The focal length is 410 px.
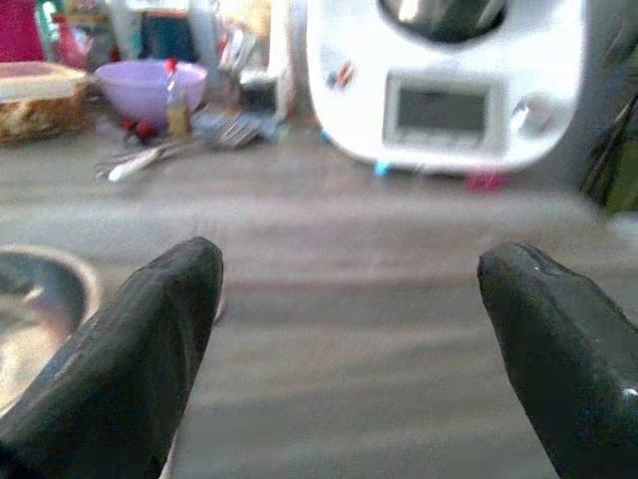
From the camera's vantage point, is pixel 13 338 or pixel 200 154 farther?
pixel 200 154

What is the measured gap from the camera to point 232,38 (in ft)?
1.91

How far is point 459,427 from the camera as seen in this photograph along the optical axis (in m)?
0.17

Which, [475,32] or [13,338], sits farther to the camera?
[475,32]

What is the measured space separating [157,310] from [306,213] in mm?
269

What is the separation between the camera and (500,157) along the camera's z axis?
1.290 feet

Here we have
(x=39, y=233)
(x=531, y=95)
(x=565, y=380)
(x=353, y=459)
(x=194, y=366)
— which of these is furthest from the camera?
(x=531, y=95)

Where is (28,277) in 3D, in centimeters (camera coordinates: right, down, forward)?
(-14.8, 2.3, 20.3)

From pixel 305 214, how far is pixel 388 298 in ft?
0.39

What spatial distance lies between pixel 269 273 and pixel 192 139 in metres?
0.28

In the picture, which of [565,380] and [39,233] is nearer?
[565,380]

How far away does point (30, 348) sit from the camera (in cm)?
18.0

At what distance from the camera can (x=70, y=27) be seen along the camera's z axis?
1.910 ft

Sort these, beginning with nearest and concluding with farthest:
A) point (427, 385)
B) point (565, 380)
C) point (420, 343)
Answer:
point (565, 380) < point (427, 385) < point (420, 343)

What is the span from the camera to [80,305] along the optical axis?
188 millimetres

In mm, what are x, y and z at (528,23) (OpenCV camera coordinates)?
(224, -224, 426)

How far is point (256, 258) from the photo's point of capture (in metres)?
0.27

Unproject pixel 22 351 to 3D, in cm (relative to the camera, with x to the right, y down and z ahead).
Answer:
(-13.3, 5.3, 17.9)

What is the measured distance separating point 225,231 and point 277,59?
385 mm

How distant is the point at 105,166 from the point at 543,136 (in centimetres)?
43.7

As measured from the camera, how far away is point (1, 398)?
16.0cm

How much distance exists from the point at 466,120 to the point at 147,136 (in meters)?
0.36

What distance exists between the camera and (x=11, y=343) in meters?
0.18
